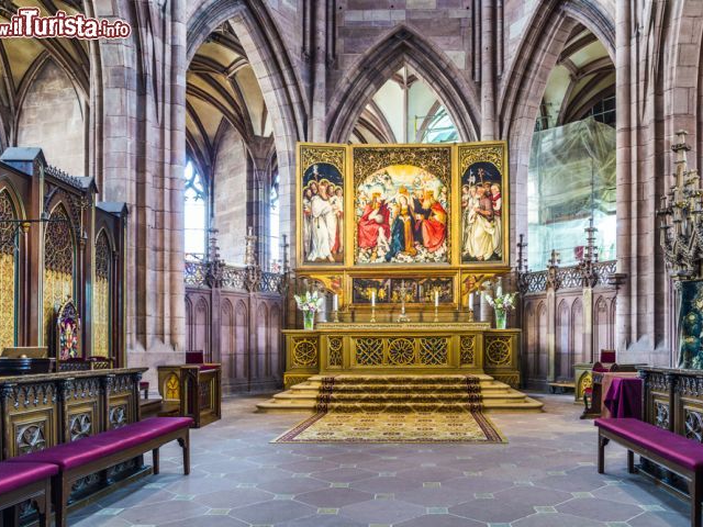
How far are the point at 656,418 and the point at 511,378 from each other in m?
6.31

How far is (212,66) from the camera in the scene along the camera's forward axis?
66.5ft

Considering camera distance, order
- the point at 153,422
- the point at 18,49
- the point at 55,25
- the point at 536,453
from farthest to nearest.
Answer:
the point at 18,49 → the point at 55,25 → the point at 536,453 → the point at 153,422

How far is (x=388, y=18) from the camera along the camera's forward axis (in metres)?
17.9

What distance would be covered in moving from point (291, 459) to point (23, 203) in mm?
4213

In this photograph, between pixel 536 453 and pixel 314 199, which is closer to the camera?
pixel 536 453

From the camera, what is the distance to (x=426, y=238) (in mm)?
12621

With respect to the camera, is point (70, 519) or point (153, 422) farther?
point (153, 422)

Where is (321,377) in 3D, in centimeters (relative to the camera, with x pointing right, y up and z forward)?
(-51, -193, 1138)

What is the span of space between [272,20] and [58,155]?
655 centimetres

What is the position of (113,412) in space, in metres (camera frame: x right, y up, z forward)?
(-2.03, -1.27, 5.75)

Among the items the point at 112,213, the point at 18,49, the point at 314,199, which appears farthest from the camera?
the point at 18,49

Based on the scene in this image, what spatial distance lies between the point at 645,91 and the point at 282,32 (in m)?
8.88

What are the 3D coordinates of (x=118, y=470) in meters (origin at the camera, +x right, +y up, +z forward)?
(-1.93, -1.72, 5.59)

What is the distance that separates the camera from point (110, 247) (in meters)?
10.0

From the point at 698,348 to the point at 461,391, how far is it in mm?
3698

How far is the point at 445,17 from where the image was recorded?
17.9 meters

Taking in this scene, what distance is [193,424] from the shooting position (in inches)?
345

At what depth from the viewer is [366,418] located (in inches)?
372

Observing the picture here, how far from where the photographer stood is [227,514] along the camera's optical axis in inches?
181

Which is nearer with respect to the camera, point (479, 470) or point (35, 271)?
point (479, 470)

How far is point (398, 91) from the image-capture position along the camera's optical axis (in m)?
24.5

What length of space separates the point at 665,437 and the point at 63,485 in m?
4.05
